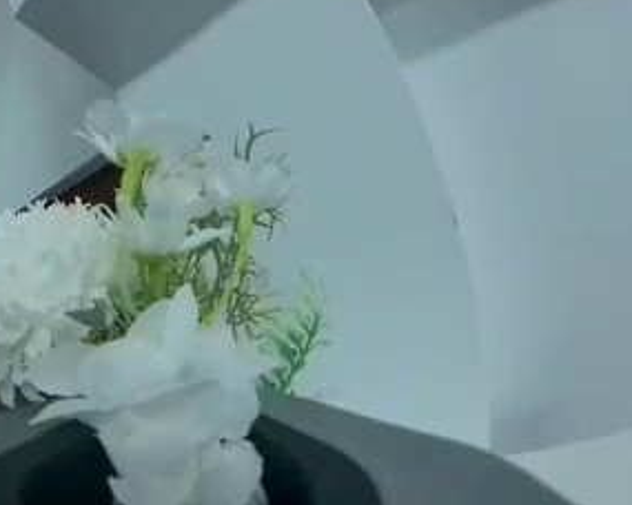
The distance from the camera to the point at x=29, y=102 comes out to 53.6 centimetres.
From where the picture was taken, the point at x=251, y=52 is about 38.2 centimetres away.
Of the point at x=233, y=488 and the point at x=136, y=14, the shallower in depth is the point at x=233, y=488.
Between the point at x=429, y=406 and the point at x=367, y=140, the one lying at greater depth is the point at x=429, y=406.
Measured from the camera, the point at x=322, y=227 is 42.8 centimetres away.
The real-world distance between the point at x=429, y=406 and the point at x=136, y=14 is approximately 64.9 centimetres.
